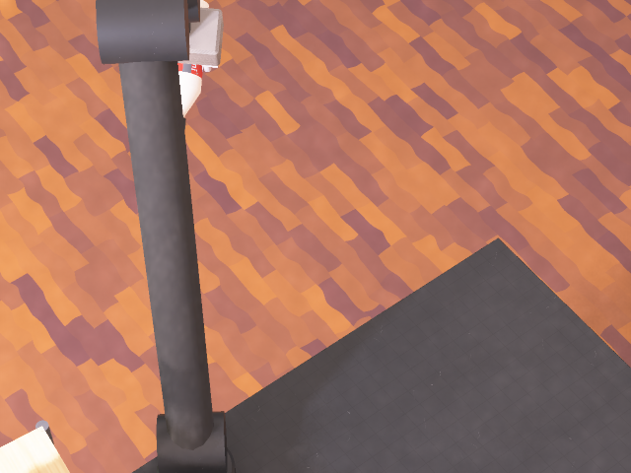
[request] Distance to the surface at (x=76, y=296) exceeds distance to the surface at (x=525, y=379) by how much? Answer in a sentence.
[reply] It's 115 centimeters deeper.
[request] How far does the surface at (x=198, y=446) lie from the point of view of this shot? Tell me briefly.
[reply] Roughly 192 centimeters.
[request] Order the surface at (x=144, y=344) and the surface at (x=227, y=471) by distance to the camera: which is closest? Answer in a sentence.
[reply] The surface at (x=227, y=471) is closer.
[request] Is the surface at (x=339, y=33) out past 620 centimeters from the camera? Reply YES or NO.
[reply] NO
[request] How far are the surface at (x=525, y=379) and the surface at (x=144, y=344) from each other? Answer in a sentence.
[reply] I'd say 124 centimeters.
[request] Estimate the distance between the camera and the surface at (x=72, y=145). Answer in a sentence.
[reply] The camera is 350 centimeters from the surface at (x=72, y=145).
